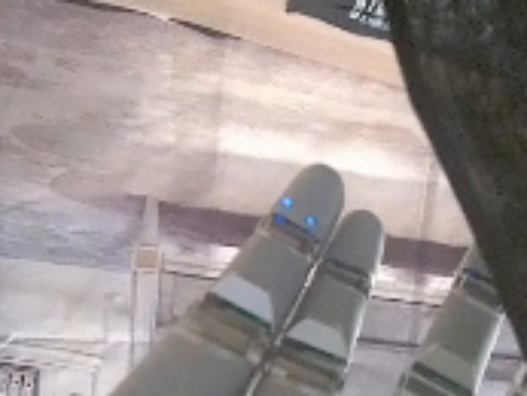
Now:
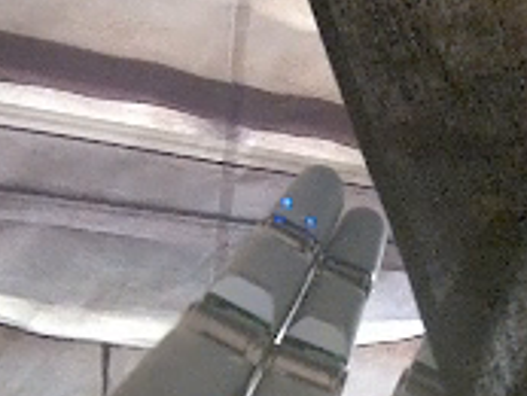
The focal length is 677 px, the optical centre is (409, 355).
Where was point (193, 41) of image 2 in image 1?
[394, 211]
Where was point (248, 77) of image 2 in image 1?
[433, 236]
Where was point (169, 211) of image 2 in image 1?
[369, 341]
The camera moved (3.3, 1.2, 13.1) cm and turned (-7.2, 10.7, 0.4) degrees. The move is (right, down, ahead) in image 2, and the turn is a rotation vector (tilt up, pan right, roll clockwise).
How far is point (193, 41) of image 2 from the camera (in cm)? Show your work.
Match in image 1: (394, 211)
Lens distortion: small, but non-square pixels can throw off triangulation
Estimated depth ≈ 60.6 cm
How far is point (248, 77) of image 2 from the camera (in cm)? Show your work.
Match in image 1: (433, 236)
Lens distortion: small, but non-square pixels can throw off triangulation
Estimated depth ≈ 63.2 cm
